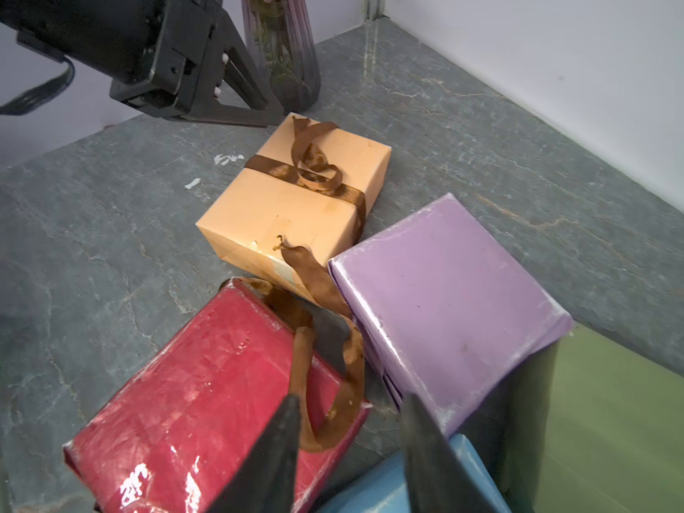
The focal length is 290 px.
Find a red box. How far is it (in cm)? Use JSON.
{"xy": [164, 444], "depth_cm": 17.4}
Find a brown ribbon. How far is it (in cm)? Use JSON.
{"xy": [310, 178], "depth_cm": 28.5}
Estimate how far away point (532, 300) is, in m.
0.221
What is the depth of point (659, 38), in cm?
32.3
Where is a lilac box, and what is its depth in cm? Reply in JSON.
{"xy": [455, 314], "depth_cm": 21.3}
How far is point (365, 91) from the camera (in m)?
0.473
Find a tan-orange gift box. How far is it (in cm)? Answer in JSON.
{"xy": [264, 209], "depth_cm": 27.3}
